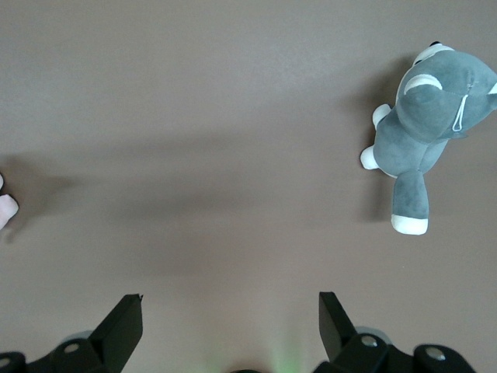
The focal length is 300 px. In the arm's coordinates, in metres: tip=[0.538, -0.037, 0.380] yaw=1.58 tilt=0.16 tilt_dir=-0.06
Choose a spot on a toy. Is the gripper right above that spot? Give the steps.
Toy: pixel (447, 91)
Going straight down, the gripper lands at: (244, 162)
Gap right in the image ~ 0.250 m
Gap up in the image ~ 0.114 m
Image right, in the arm's axes = (cos(yaw), sin(yaw)) = (cos(1.58), sin(1.58)) = (-0.009, 1.000)
Image up, in the arm's axes = (-sin(yaw), cos(yaw)) = (-1.000, -0.009)
Move = gap right * image right + gap up * image up = 0.250 * (-0.009, 1.000) + 0.114 * (-1.000, -0.009) = (-0.116, 0.249) m
Goal = tip + move = (0.538, -0.037) + (-0.116, 0.249) = (0.422, 0.212) m
Distance to move = sqrt((-0.116)**2 + 0.249**2) = 0.275 m
Lined up (within 0.02 m)? 0.275 >= 0.02, so no
